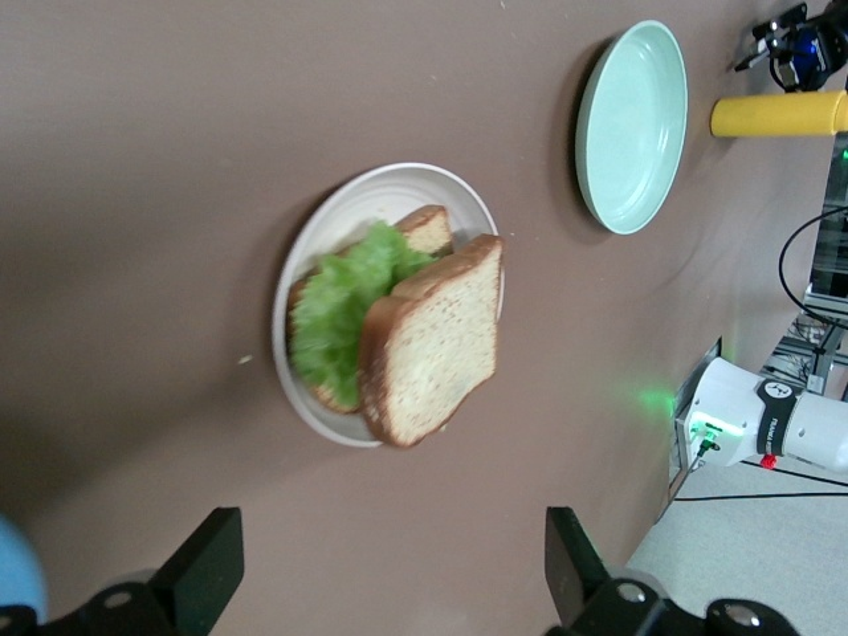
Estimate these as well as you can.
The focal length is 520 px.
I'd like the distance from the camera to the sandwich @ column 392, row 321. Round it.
29cm
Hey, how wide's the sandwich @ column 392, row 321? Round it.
16cm
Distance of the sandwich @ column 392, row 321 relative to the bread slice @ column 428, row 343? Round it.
4cm
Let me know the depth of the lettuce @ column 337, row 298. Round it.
31cm
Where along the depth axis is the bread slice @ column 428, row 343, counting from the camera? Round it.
32cm
